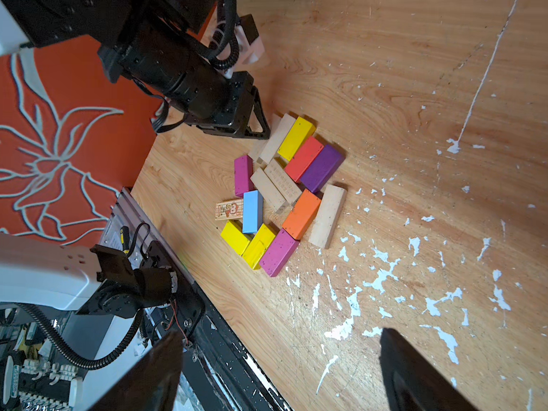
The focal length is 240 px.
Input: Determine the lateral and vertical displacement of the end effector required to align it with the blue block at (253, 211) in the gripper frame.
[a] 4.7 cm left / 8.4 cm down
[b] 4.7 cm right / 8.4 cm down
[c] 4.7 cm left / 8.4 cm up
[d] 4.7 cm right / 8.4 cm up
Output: [a] 4.7 cm left / 8.4 cm down
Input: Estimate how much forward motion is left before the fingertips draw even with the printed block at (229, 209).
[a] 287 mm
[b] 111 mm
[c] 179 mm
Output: [a] 287 mm
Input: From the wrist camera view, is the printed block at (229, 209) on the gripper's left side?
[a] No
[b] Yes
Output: [b] Yes
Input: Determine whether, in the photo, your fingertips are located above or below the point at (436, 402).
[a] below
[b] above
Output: [b] above
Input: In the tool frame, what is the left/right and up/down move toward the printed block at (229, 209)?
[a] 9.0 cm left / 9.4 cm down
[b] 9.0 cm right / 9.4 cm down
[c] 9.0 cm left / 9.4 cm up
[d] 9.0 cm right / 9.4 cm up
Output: [a] 9.0 cm left / 9.4 cm down
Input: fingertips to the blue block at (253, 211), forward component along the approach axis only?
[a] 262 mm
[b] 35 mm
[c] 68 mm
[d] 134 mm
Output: [a] 262 mm
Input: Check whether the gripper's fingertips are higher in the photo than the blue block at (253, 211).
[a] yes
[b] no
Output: [b] no
